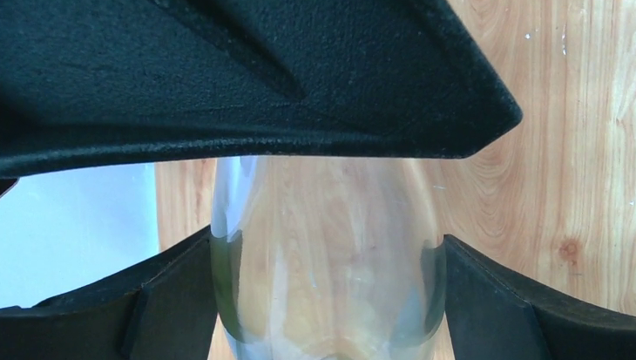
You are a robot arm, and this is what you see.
Along the optical axis, the spot at (192,281) is offset behind the spot at (429,96) by fifty-five millimetres.
Checking the spot at (44,121) against the spot at (159,231), the farther from the camera turns out to be the spot at (159,231).
The spot at (570,288) has a depth from the camera of two hundred thirty-two millimetres.
The camera is separated from the spot at (373,43) by fifty millimetres.
Along the camera's viewing axis, the spot at (138,15) is forty-seven millimetres out.
The 3D distance between the spot at (44,121) and the spot at (570,288) comes to two hundred eighty millimetres.
